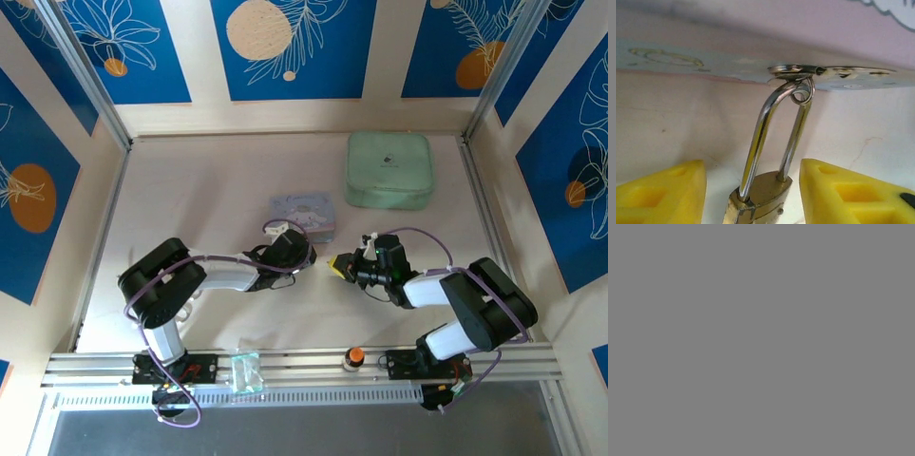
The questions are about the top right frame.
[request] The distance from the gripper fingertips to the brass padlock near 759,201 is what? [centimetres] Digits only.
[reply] 1.2
